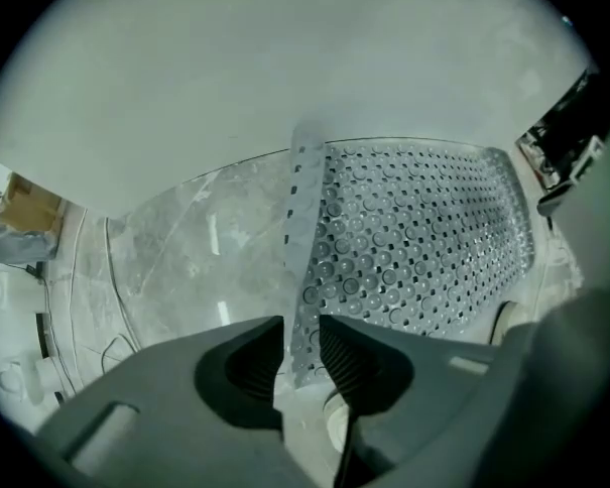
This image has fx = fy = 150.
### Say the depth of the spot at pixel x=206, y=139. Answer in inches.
about 7.0in

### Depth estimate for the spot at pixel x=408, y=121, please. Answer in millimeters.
about 212mm

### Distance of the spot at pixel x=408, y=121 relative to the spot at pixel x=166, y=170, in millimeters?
about 457mm

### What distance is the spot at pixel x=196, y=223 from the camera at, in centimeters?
about 21.8cm

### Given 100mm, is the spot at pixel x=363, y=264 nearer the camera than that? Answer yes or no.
no

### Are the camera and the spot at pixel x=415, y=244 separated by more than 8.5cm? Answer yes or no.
yes

